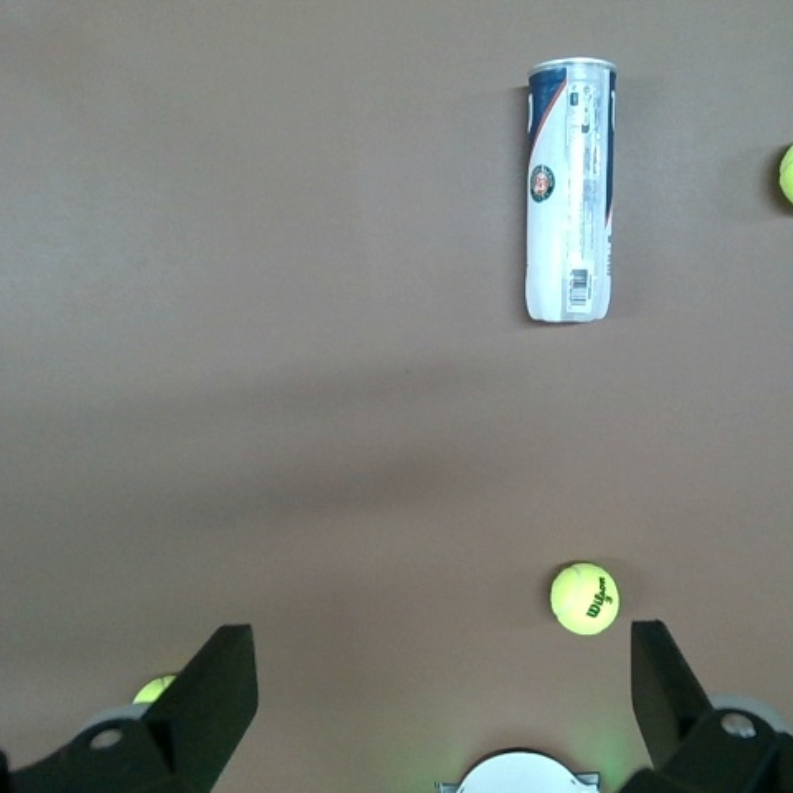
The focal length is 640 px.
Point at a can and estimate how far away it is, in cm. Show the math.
Pixel: (572, 90)
Opposite edges: (566, 321), (573, 59)
Span in the image = √((573 − 566)² + (321 − 59)²) = 262 px
True span ≈ 20.9 cm
Depth = focal length × true span / span in the image = 640 × 20.9 / 262 = 51.1 cm
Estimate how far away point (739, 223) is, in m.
0.59
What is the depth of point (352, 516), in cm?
66.1
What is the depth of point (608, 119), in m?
0.53
